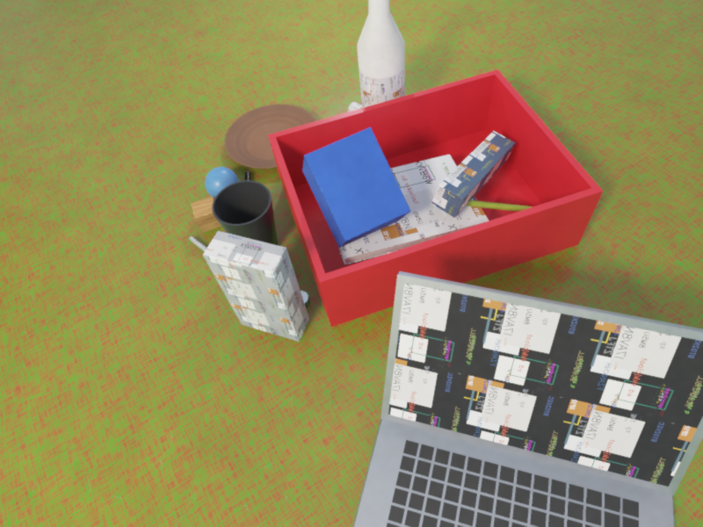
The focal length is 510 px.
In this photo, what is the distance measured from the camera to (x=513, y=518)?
566mm

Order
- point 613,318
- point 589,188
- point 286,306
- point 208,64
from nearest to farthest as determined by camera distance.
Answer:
point 613,318 → point 286,306 → point 589,188 → point 208,64

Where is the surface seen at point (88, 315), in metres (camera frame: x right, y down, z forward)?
(-0.407, 0.081, 0.788)

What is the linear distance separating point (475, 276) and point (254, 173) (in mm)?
445

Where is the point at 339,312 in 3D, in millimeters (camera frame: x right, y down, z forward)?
(-17, 68, 713)

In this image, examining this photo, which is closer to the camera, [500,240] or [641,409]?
[641,409]

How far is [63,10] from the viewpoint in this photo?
1357mm

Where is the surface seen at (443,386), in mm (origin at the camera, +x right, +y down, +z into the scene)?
(107, 143, 595)

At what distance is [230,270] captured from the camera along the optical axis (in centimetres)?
61.7

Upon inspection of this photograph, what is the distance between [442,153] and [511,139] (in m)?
0.122

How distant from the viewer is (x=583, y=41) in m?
1.075

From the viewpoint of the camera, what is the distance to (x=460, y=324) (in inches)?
21.85

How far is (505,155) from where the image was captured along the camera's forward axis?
0.797m

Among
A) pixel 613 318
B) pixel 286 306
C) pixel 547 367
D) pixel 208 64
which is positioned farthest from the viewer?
pixel 208 64

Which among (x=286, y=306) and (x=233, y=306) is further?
(x=233, y=306)

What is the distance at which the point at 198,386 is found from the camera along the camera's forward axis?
2.311 feet

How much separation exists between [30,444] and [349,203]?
533 millimetres

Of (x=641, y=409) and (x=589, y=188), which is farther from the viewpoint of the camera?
(x=589, y=188)

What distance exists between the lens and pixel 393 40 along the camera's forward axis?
0.782m

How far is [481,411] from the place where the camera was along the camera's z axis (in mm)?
595

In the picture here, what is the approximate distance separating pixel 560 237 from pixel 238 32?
2.959 feet

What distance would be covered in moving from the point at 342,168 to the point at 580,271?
1.267ft

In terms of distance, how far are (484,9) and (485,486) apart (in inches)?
41.12
